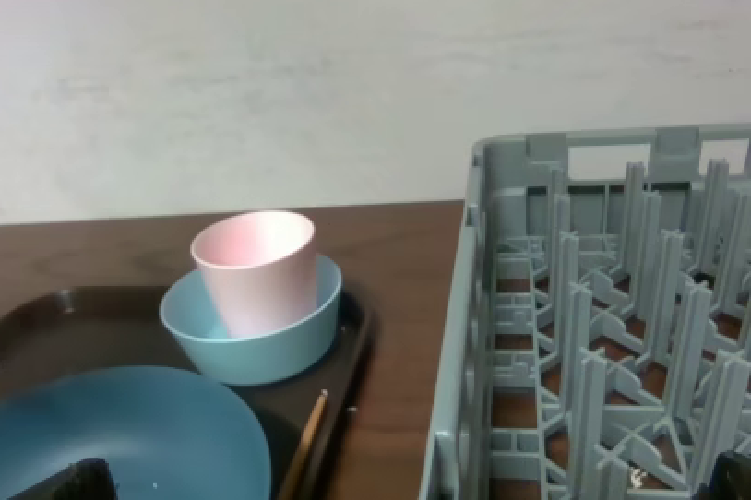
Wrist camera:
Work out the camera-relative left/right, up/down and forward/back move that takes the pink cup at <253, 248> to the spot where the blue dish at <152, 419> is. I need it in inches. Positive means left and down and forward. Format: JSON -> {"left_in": 1.5, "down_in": 3.8, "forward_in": -2.7}
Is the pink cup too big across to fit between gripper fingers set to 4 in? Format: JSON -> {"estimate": false}
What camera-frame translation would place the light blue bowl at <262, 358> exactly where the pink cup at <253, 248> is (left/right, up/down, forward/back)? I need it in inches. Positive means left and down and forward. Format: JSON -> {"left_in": 0.5, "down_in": -2.7, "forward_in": 1.1}
